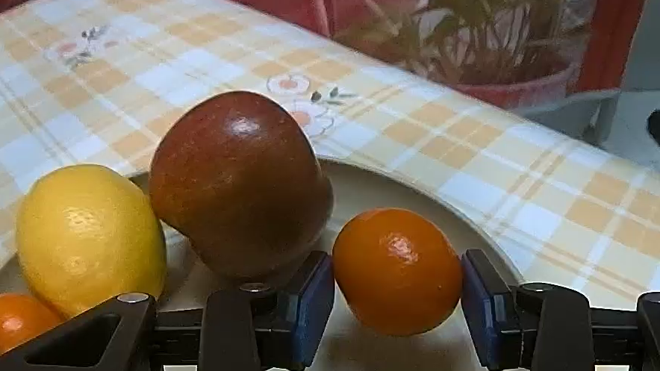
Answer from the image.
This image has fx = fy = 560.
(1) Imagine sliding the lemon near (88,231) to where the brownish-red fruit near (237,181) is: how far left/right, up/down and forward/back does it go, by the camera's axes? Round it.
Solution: right by 4 centimetres, up by 1 centimetre, forward by 2 centimetres
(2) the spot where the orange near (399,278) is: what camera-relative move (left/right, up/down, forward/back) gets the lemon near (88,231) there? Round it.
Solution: right by 9 centimetres, down by 0 centimetres, back by 2 centimetres
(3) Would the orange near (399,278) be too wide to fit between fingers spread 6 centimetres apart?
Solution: no
